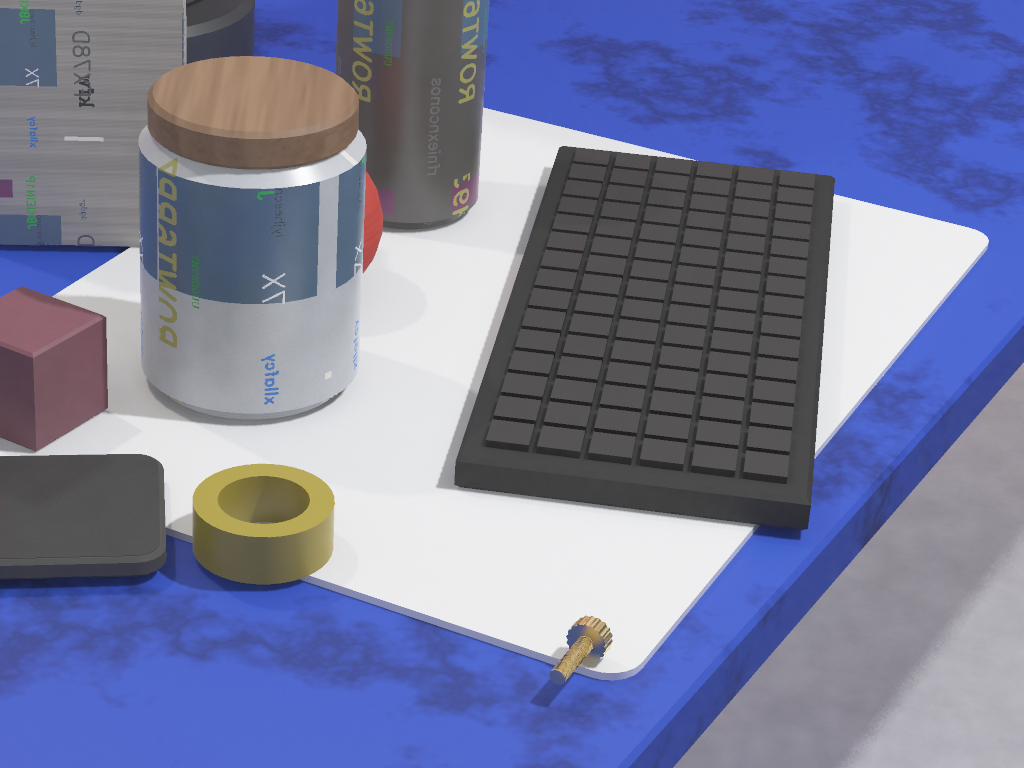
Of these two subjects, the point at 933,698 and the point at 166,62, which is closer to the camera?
the point at 166,62

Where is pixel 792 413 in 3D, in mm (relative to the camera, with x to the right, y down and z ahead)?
(107, 11, 947)

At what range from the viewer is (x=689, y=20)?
4.530ft

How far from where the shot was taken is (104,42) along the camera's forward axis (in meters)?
1.032

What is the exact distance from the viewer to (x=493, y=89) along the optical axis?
1.273 meters

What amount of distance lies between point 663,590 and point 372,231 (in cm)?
23.6

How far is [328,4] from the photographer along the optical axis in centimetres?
136.9

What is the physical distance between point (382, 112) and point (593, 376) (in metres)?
0.186

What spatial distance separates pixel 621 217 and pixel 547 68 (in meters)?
0.229

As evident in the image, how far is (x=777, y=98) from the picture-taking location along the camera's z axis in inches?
50.61

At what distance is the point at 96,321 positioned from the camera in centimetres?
92.8

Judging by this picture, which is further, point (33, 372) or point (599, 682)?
point (33, 372)

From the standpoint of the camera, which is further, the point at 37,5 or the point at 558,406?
the point at 37,5

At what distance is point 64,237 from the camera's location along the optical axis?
1073 mm

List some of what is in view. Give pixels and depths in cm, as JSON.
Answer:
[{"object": "bolt", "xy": [582, 647], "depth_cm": 81.4}]

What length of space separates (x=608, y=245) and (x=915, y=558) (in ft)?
4.493

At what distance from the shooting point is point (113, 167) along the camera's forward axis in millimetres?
1059

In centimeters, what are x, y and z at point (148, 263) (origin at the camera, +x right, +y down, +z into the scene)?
(-13.7, -4.5, 93.7)
